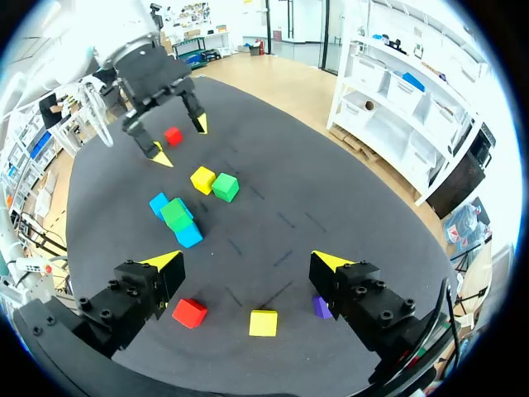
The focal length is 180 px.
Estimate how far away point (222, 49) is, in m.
3.008
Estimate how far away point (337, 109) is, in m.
1.346
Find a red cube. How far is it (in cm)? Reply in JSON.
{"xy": [190, 313], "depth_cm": 16.3}
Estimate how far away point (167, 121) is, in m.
0.440
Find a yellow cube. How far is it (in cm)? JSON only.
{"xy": [263, 320], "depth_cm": 15.9}
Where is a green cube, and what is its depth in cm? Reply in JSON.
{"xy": [225, 186], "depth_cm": 26.3}
